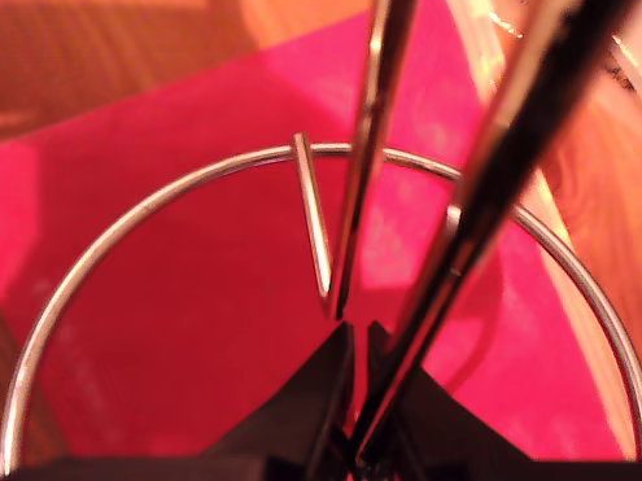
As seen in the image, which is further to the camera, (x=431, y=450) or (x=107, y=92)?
(x=107, y=92)

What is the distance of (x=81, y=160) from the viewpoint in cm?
17.1

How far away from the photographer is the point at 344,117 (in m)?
0.184

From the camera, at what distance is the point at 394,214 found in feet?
0.616

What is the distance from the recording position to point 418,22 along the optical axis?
186mm

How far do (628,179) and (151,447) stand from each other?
18.0 cm

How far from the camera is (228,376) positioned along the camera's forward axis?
7.11 inches

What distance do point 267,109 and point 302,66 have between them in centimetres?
1.7

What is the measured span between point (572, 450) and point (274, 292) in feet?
0.388

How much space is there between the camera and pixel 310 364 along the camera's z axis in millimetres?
108

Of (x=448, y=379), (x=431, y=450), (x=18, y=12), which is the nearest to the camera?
(x=431, y=450)

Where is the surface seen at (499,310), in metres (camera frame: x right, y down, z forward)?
(0.060, 0.024, 0.196)

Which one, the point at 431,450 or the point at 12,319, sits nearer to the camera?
the point at 431,450

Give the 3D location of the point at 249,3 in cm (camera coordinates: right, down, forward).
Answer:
(-2.2, -7.2, 17.7)

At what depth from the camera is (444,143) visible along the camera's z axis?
0.190 meters

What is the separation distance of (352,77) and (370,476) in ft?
0.397

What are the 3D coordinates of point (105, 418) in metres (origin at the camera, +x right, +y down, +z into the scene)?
(-0.062, 0.051, 0.175)

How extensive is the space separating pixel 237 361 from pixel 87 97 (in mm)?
88

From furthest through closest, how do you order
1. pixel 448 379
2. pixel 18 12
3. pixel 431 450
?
1. pixel 448 379
2. pixel 18 12
3. pixel 431 450

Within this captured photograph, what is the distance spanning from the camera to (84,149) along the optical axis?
171 millimetres

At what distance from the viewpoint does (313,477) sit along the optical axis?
3.07 inches

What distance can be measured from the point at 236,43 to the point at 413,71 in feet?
0.185

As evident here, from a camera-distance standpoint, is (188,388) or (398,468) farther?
(188,388)
